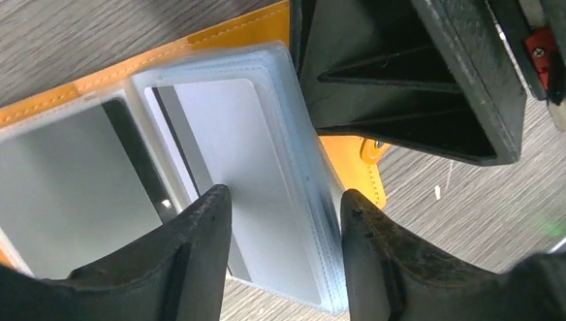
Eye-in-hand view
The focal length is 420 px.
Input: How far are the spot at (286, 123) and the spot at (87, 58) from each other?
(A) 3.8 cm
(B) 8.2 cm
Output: (B)
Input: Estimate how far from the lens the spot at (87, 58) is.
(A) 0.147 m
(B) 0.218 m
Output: (A)
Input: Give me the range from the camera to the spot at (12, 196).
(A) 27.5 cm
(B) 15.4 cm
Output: (B)
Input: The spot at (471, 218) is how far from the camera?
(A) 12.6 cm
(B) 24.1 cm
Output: (B)
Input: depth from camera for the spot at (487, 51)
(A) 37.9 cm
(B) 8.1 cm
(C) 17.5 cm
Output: (B)
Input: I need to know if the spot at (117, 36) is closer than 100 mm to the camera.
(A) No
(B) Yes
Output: (A)
